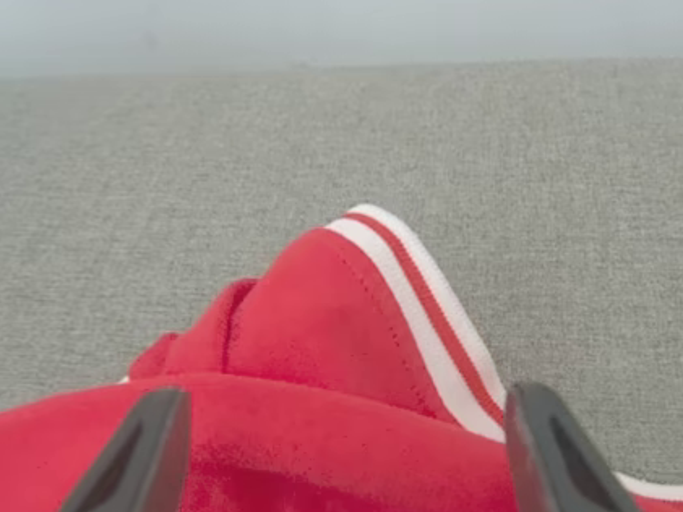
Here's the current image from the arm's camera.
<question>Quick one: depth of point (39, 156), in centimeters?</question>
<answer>About 31.5 centimetres from the camera.</answer>
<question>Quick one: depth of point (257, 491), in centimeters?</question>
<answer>About 13.5 centimetres from the camera.</answer>
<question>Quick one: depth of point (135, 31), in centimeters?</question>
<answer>About 50.6 centimetres from the camera.</answer>
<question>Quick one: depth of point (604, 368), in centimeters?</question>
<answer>About 20.3 centimetres from the camera.</answer>
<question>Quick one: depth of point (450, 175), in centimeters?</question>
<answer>About 27.0 centimetres from the camera.</answer>
